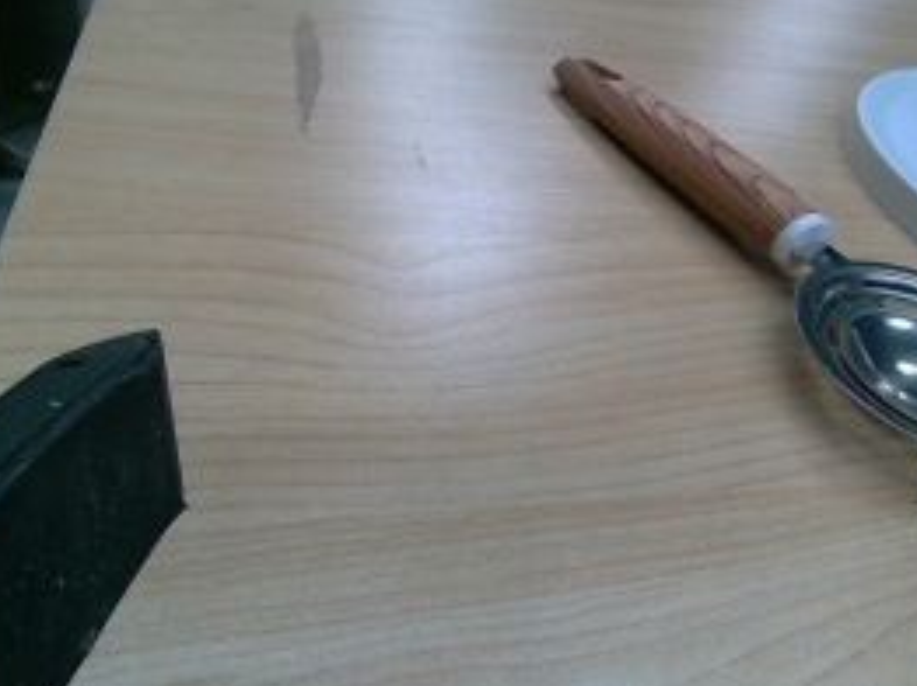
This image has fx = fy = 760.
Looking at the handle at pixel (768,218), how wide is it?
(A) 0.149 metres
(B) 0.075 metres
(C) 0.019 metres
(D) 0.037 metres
(C) 0.019 metres
